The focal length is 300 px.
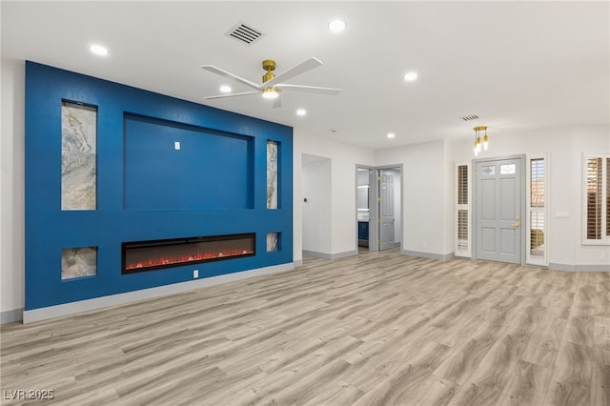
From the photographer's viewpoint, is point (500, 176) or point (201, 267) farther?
point (500, 176)

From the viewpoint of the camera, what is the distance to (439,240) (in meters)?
7.42

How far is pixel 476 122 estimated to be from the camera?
19.6 ft

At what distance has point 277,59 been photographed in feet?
11.2

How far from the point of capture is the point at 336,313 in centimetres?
375

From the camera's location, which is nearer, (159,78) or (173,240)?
(159,78)

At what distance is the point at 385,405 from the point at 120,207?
12.9 feet

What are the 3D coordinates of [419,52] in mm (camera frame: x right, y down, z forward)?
(1251, -1635, 3262)

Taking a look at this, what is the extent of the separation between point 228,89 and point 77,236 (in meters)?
2.77

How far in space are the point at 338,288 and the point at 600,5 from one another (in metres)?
4.28

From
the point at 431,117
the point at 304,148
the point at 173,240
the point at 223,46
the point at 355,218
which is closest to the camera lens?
the point at 223,46

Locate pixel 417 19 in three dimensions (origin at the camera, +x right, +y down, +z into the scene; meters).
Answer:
(1.01, -1.64, 2.68)

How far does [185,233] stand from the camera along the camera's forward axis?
4.76 m

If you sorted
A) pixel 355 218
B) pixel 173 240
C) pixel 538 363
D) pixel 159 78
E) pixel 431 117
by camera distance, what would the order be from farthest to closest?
pixel 355 218, pixel 431 117, pixel 173 240, pixel 159 78, pixel 538 363

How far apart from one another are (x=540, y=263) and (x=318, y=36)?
6780 millimetres

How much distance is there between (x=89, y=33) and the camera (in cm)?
295

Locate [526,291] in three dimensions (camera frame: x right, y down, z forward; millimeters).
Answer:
(3494, 1390, 4723)

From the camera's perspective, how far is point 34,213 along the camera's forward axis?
3.50 meters

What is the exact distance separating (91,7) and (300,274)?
478 cm

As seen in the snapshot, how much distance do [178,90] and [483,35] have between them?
3876mm

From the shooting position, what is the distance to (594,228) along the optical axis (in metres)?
6.12

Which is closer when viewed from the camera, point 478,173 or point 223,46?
point 223,46

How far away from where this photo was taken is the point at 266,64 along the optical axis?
3.44m
